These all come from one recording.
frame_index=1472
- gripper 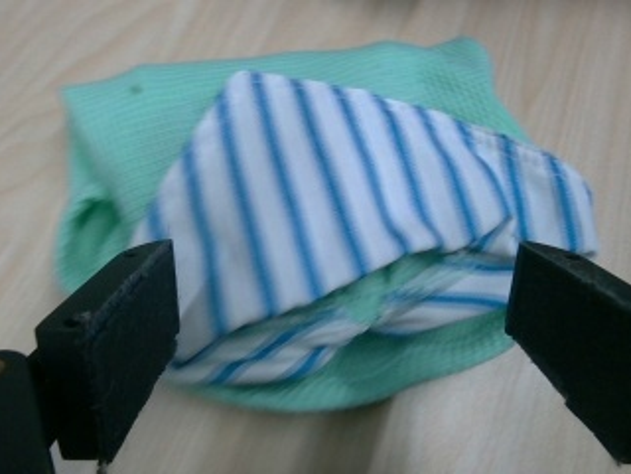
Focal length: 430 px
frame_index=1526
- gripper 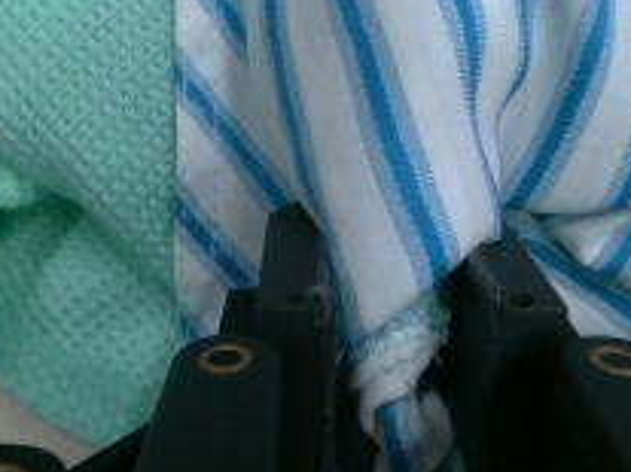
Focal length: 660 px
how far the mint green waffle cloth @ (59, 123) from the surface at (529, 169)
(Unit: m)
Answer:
0.07 m
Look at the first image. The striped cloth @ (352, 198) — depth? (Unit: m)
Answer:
0.13 m
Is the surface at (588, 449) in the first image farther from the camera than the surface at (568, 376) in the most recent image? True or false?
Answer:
True
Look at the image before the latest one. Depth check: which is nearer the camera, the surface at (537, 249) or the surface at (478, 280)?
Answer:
The surface at (537, 249)
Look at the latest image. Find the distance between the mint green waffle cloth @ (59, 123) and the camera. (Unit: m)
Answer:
0.10 m
